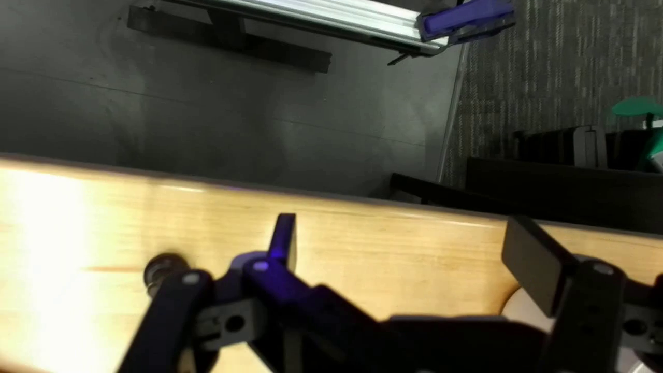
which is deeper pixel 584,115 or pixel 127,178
pixel 584,115
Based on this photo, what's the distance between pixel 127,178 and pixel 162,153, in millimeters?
1099 mm
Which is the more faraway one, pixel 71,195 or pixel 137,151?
pixel 137,151
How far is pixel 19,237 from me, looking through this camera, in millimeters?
252 mm
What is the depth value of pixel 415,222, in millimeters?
307 mm
